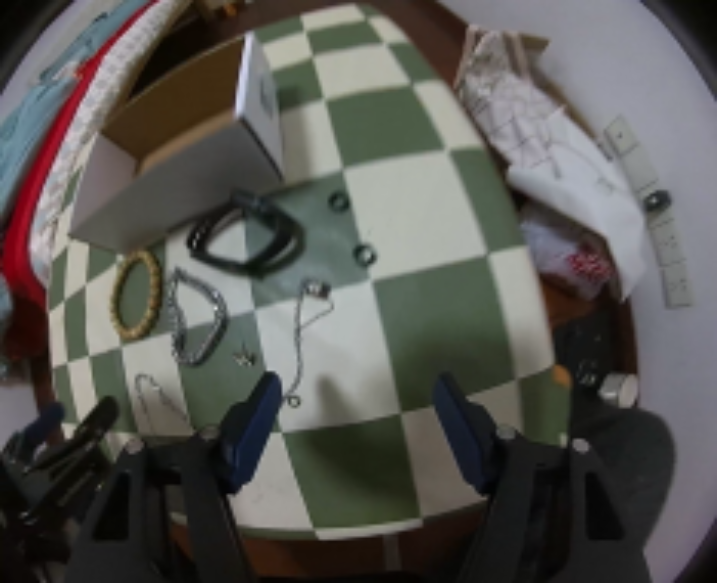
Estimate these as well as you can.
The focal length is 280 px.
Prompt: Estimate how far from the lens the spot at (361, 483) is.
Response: about 15 centimetres

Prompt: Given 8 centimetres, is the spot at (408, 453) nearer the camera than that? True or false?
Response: false

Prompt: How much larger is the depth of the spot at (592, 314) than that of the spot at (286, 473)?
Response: about 37 centimetres

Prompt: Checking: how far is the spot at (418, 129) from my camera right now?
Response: about 17 centimetres

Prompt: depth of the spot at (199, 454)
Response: about 6 centimetres

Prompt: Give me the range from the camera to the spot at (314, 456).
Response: about 16 centimetres

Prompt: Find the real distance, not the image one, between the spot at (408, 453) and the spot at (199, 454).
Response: about 13 centimetres

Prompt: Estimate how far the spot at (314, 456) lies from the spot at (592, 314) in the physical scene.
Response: about 75 centimetres

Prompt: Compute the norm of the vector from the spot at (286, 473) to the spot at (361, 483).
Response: about 5 centimetres

